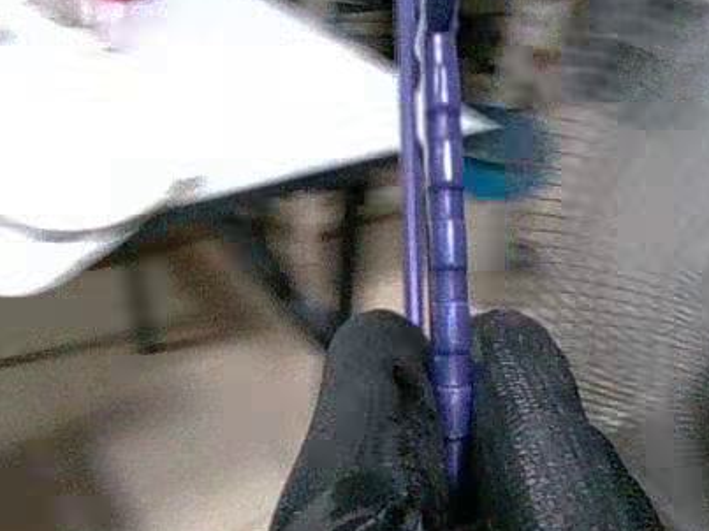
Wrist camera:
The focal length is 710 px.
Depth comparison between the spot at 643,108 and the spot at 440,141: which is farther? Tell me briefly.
Farther: the spot at 643,108
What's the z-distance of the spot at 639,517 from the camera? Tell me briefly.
Close to 60 mm.
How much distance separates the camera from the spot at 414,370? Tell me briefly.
It's roughly 76 mm from the lens.
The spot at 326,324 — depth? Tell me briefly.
I'd estimate 653 mm.
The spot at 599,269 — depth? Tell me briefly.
331 mm.
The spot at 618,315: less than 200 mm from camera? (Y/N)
N
